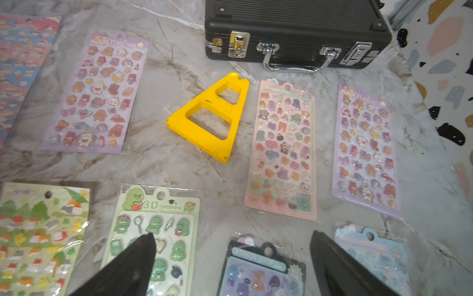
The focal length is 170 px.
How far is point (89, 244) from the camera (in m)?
0.178
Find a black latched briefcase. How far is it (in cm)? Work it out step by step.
Pixel: (294, 27)
Opposite edges: (204, 36), (393, 36)
Apparent span = 393 - 204 = 189 px
Real span ≈ 29.6 cm
Distance from the camera = focal length * real span / apparent span = 170 * 29.6 / 189 = 26.6 cm
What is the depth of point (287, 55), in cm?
27.3
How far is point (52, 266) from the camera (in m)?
0.168
